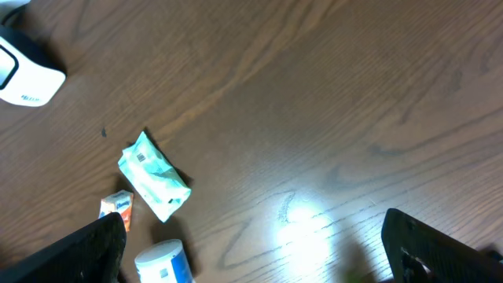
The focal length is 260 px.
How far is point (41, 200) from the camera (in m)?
0.50
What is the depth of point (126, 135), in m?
0.44
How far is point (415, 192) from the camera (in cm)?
35.0
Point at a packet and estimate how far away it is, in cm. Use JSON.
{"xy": [152, 176], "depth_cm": 41.0}
